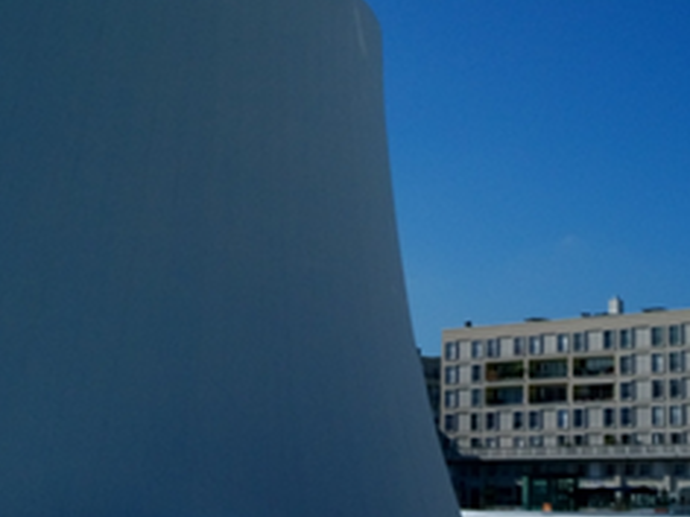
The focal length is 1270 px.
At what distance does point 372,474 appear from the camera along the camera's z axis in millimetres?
20502

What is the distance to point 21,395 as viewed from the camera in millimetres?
18316

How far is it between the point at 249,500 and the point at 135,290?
11.7ft

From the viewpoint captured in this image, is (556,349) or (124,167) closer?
(124,167)

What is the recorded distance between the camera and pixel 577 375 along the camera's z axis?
71.2 m

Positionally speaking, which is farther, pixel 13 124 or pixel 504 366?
pixel 504 366

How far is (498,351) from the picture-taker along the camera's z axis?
246 feet

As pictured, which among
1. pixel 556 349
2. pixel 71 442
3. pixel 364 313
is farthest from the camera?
pixel 556 349

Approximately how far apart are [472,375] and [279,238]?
2240 inches

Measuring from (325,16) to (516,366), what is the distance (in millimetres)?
53718

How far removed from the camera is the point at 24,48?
65.3 feet

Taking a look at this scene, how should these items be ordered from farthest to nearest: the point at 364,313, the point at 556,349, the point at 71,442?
the point at 556,349
the point at 364,313
the point at 71,442

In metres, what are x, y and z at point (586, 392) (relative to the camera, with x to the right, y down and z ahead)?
(13.56, 7.60, 70.57)

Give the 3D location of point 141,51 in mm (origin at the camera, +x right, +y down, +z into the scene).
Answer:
(-3110, -3224, 20423)

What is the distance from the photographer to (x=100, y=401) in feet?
61.5

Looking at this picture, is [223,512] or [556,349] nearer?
[223,512]

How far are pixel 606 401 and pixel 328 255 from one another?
51349mm

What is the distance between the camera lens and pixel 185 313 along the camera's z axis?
64.6 feet

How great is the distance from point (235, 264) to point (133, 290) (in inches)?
65.0

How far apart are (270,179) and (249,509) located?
5290 millimetres

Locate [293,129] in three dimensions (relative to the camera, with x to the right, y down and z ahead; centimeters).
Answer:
(-82, -213, 2142)

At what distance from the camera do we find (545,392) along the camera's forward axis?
238 feet

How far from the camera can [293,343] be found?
20.3 m
